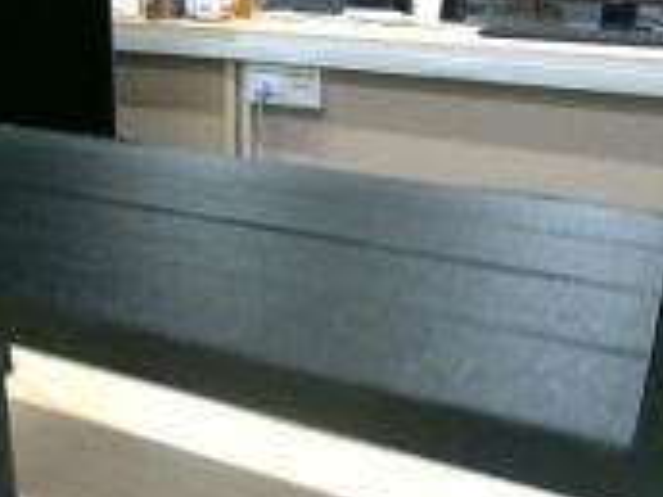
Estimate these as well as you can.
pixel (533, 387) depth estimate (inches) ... 7
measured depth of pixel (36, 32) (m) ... 1.43
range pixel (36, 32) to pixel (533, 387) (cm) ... 142
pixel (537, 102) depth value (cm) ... 144
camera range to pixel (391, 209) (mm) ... 300
